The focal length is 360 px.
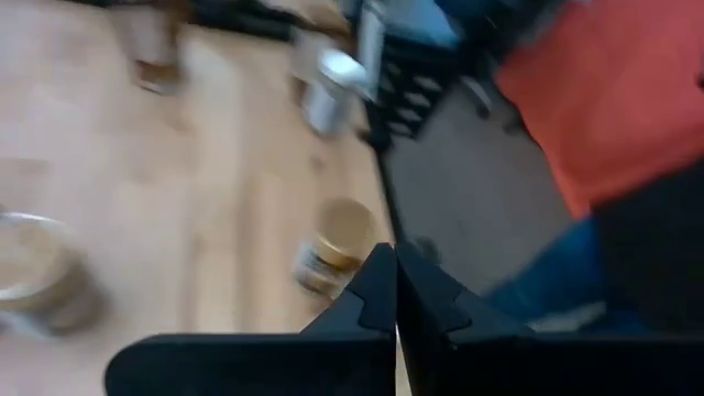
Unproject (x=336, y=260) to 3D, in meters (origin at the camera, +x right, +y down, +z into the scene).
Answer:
(-0.016, 0.048, 0.294)

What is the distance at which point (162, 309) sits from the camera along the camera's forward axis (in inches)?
12.73

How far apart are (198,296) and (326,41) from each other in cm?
36.5

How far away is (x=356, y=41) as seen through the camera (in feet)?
1.934

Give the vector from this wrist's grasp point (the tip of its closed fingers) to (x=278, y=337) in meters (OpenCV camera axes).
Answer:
(-0.018, -0.006, -0.074)

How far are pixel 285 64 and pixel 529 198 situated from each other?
163.6 cm

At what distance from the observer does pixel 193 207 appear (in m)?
0.388

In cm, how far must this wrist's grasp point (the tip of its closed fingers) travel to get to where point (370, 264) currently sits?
2.3

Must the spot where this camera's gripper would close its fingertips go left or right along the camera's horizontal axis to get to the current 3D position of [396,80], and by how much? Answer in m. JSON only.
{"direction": "right", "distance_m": 0.071}

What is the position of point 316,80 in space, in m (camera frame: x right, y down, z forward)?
(-0.049, -0.154, 0.454)

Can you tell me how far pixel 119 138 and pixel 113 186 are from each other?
0.223 feet

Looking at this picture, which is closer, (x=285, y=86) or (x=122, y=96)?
(x=122, y=96)

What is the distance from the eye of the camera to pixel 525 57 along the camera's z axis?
87.97 inches

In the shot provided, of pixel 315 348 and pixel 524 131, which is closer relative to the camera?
pixel 315 348

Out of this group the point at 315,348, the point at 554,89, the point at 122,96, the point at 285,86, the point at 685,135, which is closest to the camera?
the point at 315,348

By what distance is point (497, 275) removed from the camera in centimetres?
148.2

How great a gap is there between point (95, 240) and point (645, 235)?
0.729 m

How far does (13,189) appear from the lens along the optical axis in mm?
339

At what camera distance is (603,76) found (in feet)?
5.863

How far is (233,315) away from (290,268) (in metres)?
0.074

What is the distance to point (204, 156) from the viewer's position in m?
0.428

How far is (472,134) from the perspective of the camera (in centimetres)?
197.9

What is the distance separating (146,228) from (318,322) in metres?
0.361

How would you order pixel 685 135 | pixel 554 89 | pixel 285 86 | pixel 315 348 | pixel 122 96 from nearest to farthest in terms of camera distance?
1. pixel 315 348
2. pixel 122 96
3. pixel 285 86
4. pixel 685 135
5. pixel 554 89

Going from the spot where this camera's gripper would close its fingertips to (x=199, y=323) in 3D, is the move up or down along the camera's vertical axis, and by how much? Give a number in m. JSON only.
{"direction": "down", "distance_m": 0.094}

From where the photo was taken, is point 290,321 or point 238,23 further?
point 238,23

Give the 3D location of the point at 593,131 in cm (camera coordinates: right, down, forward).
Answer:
(122.7, -36.0, 181.6)
